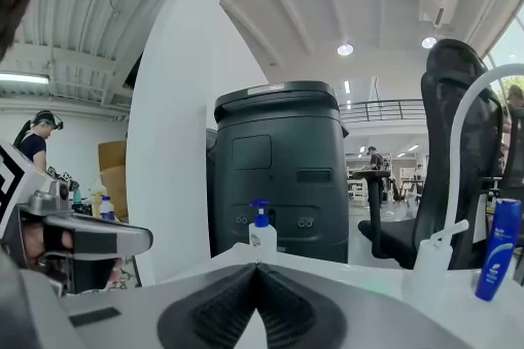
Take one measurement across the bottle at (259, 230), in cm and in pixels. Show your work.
True span ≈ 5.4 cm
Endpoints: (249, 230), (275, 230)
Span in pixels = 275 - 249 = 26 px
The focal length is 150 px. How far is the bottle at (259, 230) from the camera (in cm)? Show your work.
Depth = focal length · true span / span in pixels = 150 · 5.4 / 26 = 31.2 cm
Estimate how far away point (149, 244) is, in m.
0.139
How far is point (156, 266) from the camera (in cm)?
42.4
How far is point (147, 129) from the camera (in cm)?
39.7
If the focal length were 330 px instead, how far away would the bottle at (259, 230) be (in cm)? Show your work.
Depth = focal length · true span / span in pixels = 330 · 5.4 / 26 = 68.5 cm
